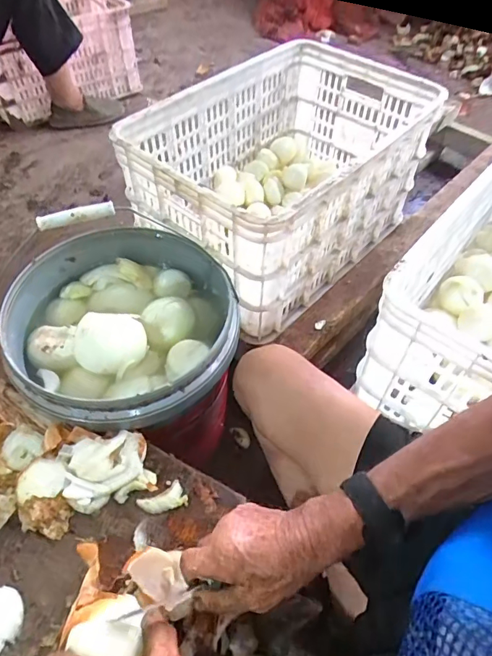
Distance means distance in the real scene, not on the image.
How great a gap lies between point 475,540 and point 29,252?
1056mm

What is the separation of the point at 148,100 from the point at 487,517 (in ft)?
4.88

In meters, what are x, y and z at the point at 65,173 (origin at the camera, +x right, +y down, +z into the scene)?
(-0.510, -0.437, 1.269)

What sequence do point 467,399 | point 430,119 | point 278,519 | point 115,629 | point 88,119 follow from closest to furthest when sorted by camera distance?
point 115,629, point 278,519, point 467,399, point 430,119, point 88,119

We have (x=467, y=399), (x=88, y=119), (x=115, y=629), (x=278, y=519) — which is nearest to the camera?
(x=115, y=629)

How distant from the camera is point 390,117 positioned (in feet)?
2.96

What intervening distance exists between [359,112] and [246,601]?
0.90 meters

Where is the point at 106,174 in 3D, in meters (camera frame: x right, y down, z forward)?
(-0.391, -0.431, 1.264)

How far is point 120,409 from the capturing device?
51.7 centimetres

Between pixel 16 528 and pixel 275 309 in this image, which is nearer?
pixel 16 528

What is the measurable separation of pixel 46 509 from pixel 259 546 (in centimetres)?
24.6

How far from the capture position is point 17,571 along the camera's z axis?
458mm

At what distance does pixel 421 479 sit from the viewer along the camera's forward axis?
37.6cm

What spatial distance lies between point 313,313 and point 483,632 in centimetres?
61.3

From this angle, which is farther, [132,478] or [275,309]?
[275,309]

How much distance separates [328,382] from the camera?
1.885 ft

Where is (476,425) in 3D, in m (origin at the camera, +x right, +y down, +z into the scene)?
(0.192, 0.081, 0.376)

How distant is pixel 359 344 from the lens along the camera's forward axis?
3.217ft

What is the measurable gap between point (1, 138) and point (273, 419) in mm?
1326

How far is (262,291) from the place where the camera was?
0.69m

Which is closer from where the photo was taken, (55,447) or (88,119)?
(55,447)

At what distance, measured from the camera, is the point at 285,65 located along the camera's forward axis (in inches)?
34.20

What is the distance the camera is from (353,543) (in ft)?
1.23
